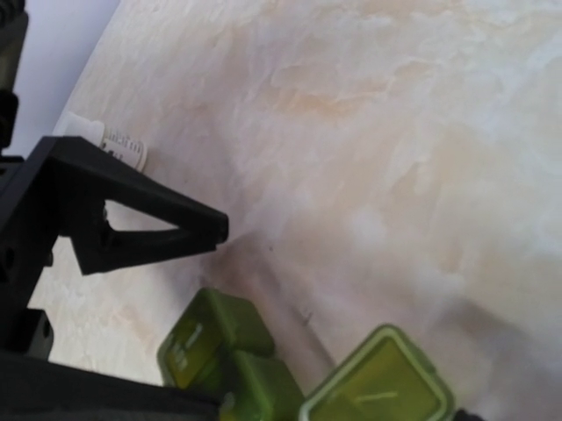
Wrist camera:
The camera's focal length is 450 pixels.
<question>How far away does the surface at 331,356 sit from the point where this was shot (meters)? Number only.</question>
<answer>0.141</answer>
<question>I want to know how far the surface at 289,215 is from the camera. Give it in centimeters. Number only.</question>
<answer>17.8</answer>
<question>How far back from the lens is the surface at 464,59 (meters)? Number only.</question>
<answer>0.142</answer>
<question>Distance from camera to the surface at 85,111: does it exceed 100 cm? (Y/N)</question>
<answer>N.</answer>
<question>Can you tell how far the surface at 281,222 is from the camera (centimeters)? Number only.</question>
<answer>18.0</answer>
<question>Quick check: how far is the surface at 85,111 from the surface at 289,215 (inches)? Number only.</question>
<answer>15.5</answer>
